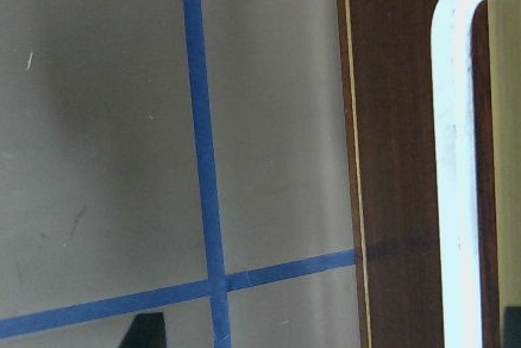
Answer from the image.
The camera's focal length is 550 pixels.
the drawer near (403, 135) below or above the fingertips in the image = above
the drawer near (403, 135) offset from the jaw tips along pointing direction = 12.6 cm
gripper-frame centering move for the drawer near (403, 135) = 4.6 cm to the right / 3.8 cm up
